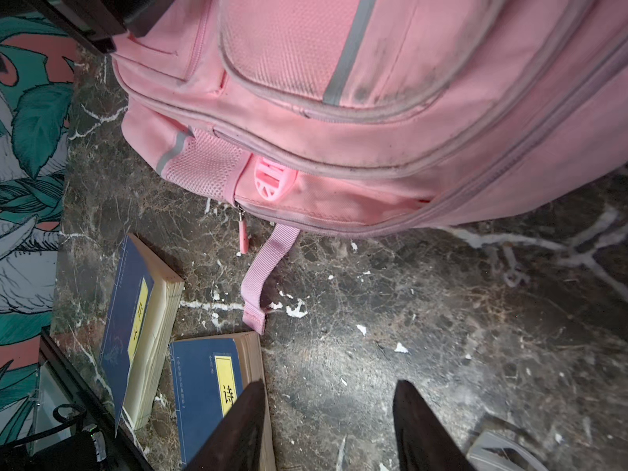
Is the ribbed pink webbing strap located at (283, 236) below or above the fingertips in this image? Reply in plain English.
The ribbed pink webbing strap located at (283, 236) appears above the fingertips in the image.
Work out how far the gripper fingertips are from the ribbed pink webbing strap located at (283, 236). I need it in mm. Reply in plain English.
From the end effector fingertips to the ribbed pink webbing strap located at (283, 236) it is 139 millimetres.
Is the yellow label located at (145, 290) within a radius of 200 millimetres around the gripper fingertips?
no
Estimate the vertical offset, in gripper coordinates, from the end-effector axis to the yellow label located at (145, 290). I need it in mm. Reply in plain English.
For the arm to point straight at the yellow label located at (145, 290), its up/down shift in gripper coordinates is 86 millimetres down.
